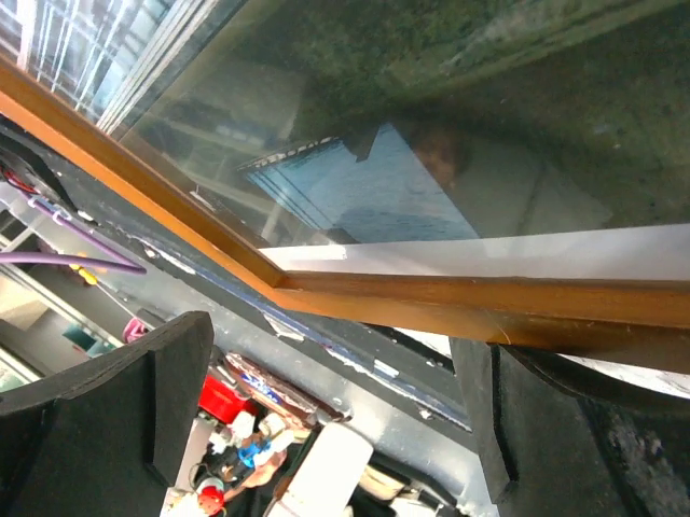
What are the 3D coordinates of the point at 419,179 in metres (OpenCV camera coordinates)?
(0.016, -0.018, 0.094)

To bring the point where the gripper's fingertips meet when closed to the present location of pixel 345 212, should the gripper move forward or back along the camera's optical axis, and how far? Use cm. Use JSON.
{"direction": "back", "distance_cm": 2.9}

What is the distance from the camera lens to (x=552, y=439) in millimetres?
76

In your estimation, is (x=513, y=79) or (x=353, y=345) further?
(x=353, y=345)

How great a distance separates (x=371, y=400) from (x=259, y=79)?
0.995 feet

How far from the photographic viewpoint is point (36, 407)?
6.6 centimetres

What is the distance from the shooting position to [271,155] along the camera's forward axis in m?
0.115

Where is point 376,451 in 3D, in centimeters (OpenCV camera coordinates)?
(4.1, 27.2, 59.9)

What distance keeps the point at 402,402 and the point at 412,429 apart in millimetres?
76

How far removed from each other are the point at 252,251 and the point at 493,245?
109mm

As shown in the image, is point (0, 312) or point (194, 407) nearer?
point (194, 407)

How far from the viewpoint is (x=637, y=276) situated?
3.33 inches

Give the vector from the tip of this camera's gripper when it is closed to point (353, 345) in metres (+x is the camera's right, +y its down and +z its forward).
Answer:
(0.009, 0.031, 0.106)

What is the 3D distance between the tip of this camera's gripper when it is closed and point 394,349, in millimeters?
87

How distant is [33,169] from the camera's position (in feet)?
1.028

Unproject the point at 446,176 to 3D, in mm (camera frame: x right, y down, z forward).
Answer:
(21, -18, 89)

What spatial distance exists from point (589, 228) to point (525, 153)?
0.021 m

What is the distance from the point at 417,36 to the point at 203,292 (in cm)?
33.1

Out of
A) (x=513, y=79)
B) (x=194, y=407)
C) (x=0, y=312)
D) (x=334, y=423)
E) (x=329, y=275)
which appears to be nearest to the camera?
(x=513, y=79)

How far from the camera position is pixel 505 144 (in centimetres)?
7.6

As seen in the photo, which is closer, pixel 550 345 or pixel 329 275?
pixel 550 345

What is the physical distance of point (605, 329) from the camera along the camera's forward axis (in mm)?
87

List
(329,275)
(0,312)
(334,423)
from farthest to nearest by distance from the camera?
(0,312) → (334,423) → (329,275)

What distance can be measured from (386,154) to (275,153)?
0.035 meters

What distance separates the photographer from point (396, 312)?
140 mm

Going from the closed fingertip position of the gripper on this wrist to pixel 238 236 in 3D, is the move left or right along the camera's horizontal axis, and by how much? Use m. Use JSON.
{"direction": "left", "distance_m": 0.039}

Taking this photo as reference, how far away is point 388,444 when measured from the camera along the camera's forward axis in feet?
1.635
